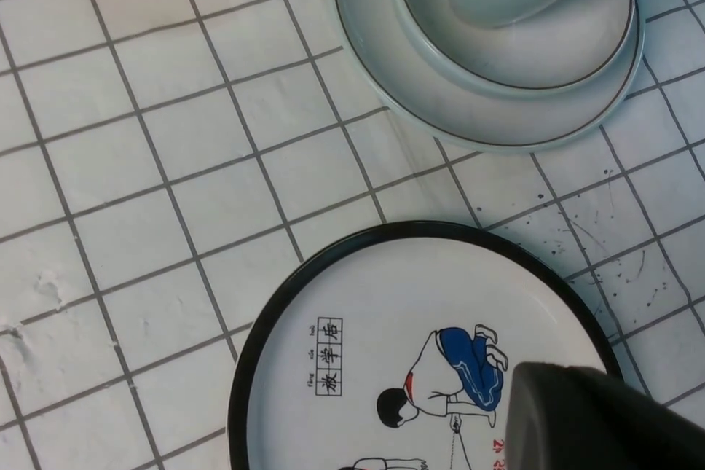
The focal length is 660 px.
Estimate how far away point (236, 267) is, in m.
0.318
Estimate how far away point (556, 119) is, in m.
0.353
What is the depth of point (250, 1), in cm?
35.2
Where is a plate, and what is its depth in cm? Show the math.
Location: (398, 327)
Edges: (239, 357), (613, 357)
Size in the image = 613 - 239 = 374 px
Actual size ~ 17.9 cm
Distance = focal length * actual size / size in the image = 660 * 17.9 / 374 = 31.6 cm
